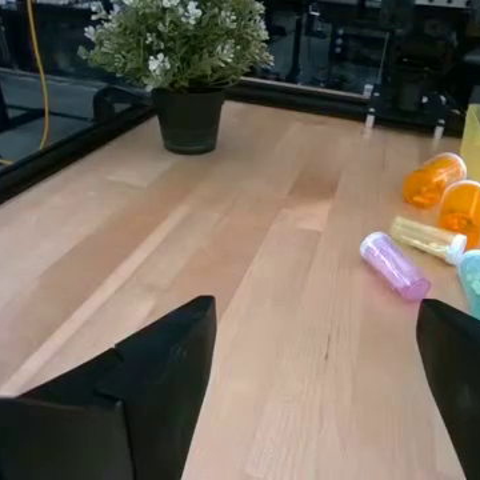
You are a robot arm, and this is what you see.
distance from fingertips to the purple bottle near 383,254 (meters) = 0.252
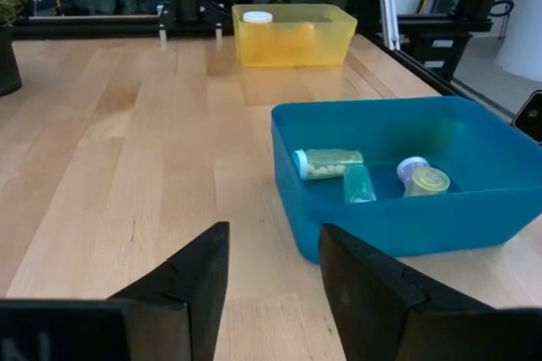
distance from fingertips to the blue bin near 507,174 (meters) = 0.241
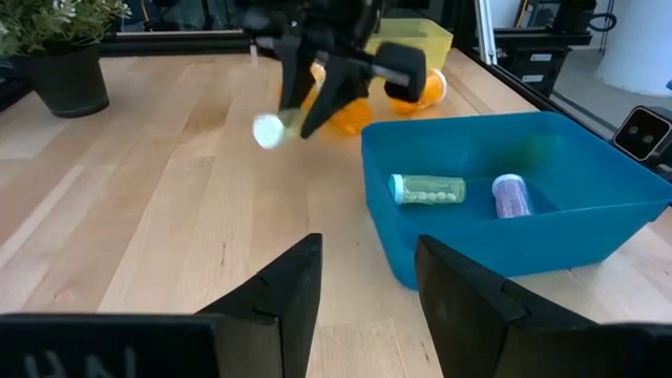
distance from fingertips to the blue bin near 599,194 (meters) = 0.246
